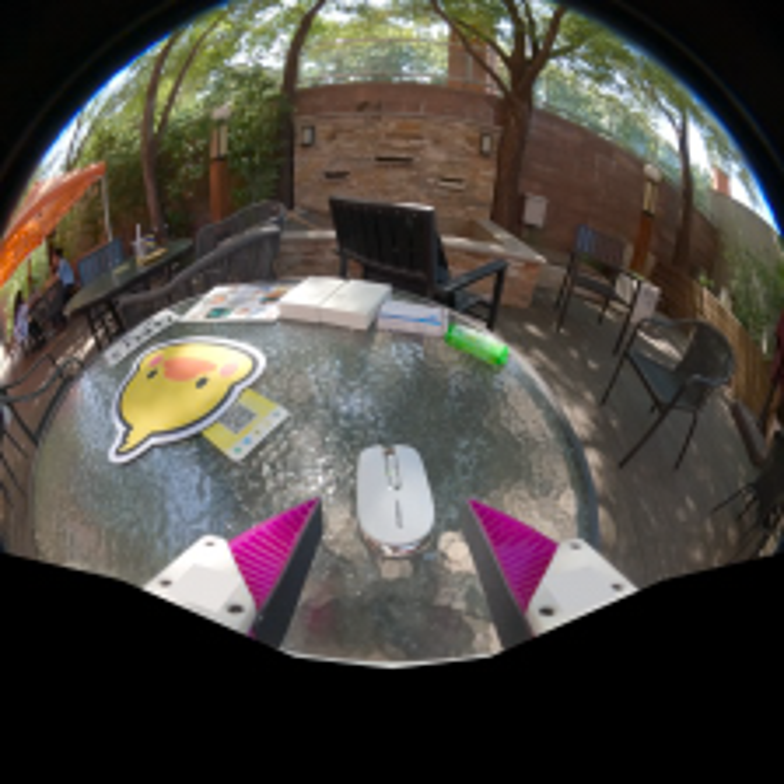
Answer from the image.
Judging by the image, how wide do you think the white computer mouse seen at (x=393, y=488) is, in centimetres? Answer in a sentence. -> I'd estimate 5.3 cm.
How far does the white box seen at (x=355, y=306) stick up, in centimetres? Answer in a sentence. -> Its top is 2.9 cm up.
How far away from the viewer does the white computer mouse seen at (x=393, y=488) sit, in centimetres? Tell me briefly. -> Estimated at 23.1 cm.
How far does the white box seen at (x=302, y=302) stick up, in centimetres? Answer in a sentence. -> I'd say 3.0 cm.
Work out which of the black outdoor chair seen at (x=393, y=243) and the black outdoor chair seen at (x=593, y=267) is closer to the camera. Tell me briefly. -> The black outdoor chair seen at (x=393, y=243).
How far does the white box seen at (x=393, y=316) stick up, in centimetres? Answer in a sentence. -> It's 2.1 cm tall.
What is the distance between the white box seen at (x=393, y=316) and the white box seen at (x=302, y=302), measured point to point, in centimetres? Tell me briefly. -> 14.3 cm
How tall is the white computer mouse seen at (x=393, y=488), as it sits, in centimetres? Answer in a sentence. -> It stands 2.0 cm high.
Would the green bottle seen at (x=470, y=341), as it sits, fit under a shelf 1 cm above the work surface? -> nope
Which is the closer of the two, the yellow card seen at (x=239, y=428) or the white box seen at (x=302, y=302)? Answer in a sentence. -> It looks like the yellow card is nearer.
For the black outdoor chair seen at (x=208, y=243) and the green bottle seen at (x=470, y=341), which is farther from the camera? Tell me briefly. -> Probably the black outdoor chair.
